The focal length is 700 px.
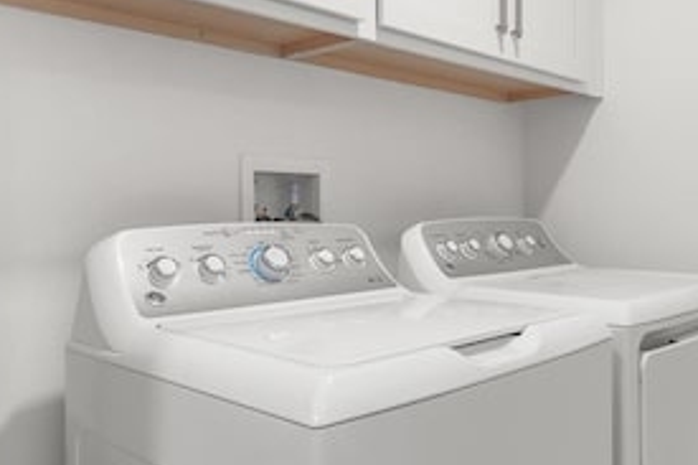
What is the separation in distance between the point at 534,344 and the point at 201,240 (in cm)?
66

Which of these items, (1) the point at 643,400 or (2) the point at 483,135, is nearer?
(1) the point at 643,400

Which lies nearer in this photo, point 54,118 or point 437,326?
point 437,326

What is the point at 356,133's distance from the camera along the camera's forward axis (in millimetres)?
1961

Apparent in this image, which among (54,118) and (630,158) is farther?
(630,158)

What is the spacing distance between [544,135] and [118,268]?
163 centimetres

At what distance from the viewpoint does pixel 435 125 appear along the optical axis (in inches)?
85.4

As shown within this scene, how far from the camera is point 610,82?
7.16ft

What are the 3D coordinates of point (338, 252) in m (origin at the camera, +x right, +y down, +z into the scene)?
(-0.01, 0.04, 1.56)

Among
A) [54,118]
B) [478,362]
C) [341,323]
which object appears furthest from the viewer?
[54,118]

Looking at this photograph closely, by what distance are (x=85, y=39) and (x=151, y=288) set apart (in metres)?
0.57

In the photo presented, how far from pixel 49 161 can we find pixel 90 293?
322 millimetres

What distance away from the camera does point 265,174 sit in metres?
1.79

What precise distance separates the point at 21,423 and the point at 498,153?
1.61 metres

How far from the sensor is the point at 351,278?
154cm

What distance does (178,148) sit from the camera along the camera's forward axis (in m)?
1.63

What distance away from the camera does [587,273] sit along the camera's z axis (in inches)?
75.0

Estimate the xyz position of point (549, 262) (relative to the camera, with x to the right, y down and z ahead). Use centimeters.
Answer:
(62, 9, 205)

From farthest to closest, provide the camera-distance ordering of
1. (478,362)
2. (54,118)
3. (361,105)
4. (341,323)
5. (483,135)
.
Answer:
1. (483,135)
2. (361,105)
3. (54,118)
4. (341,323)
5. (478,362)

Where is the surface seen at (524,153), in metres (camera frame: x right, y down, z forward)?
(0.66, -0.29, 2.49)

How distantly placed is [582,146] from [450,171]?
48cm

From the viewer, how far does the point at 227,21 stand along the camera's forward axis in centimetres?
154

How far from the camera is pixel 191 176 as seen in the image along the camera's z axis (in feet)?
5.42
